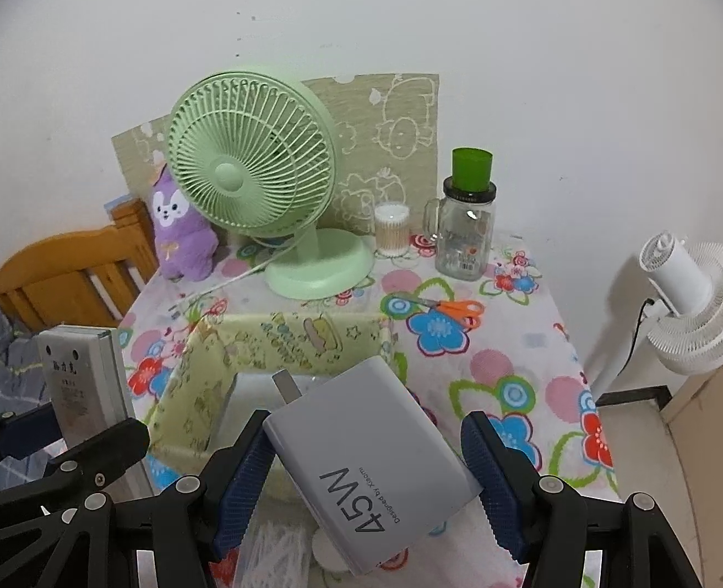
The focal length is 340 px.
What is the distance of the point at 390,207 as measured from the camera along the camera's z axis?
534 mm

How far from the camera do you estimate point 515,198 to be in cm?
55.7

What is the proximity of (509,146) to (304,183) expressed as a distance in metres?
0.370

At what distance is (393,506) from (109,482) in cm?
10.3

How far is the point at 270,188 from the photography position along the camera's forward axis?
1.118 ft

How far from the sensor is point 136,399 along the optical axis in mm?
375

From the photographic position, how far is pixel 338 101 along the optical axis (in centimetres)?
47.4

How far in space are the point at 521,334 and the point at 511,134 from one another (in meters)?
0.333

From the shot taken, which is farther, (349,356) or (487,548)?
(349,356)

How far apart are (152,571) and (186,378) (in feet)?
0.707

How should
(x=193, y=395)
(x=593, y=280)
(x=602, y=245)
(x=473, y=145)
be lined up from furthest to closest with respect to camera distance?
1. (x=593, y=280)
2. (x=602, y=245)
3. (x=473, y=145)
4. (x=193, y=395)

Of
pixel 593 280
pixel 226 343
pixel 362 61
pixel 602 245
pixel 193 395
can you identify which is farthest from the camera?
pixel 593 280

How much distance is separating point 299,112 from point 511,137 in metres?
0.374

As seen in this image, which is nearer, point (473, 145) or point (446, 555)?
point (446, 555)

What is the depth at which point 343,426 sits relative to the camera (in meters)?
0.095

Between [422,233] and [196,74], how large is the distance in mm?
498

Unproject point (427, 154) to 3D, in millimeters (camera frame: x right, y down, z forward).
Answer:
(106, -235, 524)

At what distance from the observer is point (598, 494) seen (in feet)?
0.764

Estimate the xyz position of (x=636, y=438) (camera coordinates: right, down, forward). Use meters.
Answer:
(1.067, 0.526, 0.898)

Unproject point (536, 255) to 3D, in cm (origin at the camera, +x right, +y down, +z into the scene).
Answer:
(35.8, -8.6, 63.1)

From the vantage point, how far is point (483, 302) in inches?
18.01

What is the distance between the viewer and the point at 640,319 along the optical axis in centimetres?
50.2

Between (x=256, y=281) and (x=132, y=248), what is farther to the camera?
(x=132, y=248)
